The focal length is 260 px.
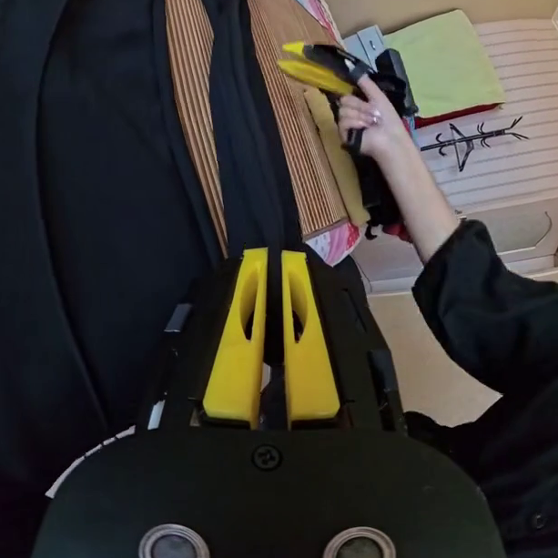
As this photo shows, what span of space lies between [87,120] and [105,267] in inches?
4.57

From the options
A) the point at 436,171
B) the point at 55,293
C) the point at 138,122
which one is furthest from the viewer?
the point at 436,171

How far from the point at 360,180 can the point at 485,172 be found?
2.305 metres

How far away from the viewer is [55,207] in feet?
0.413

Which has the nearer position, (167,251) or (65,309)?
(65,309)

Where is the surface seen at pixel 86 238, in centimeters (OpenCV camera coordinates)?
(-13.3, -2.5, 14.4)

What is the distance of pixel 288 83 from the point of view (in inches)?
17.58

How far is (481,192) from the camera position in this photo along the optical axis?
189.1 centimetres

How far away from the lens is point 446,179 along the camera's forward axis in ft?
6.583

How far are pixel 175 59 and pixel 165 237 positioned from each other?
0.211m

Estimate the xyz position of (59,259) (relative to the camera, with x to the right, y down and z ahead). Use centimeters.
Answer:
(-14.2, -0.9, 12.9)

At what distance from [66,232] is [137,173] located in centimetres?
7.6

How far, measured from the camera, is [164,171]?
19.8cm

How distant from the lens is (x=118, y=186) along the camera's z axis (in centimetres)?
16.5

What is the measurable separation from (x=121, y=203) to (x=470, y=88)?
8.731 ft

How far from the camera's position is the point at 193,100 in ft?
0.745

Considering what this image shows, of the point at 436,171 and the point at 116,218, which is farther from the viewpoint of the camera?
the point at 436,171

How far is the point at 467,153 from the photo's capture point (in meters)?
1.805

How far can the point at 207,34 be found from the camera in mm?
245

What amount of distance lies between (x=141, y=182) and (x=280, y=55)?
50.4cm

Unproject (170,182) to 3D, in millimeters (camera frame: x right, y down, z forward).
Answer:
(-96, -83, 203)

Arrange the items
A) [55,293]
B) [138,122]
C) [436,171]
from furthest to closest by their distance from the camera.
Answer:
1. [436,171]
2. [138,122]
3. [55,293]

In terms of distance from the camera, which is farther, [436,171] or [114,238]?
[436,171]
